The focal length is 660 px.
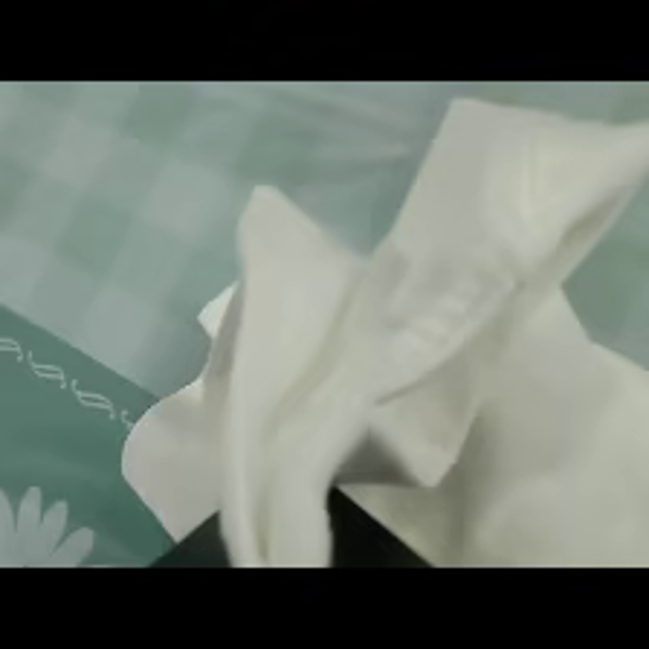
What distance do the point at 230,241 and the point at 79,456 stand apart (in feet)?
0.439

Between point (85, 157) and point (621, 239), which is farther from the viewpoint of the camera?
point (85, 157)

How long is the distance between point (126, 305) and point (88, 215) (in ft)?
0.206

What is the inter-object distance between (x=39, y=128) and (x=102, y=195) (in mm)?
71

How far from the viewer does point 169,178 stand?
0.359m

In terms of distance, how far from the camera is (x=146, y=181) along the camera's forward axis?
1.197 ft

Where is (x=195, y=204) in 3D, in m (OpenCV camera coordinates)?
(-0.045, -0.082, 0.349)

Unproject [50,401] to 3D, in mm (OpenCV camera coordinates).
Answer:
(-123, 22, 352)

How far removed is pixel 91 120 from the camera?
388mm

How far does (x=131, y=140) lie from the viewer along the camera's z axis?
14.72 inches

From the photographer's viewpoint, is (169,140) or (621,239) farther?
(169,140)

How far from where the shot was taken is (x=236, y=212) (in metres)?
0.339

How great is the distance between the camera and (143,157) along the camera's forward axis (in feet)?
1.209

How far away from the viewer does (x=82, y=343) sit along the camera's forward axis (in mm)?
359

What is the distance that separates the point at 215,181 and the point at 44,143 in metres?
0.124

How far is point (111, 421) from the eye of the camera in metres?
0.337

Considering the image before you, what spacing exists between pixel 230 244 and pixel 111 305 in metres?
0.075

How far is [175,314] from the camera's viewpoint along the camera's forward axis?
1.118ft

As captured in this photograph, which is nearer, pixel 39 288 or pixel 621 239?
pixel 621 239

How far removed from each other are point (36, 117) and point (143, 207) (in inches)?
4.18

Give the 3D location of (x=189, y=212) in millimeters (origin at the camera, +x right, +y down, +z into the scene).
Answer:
(-48, -78, 350)
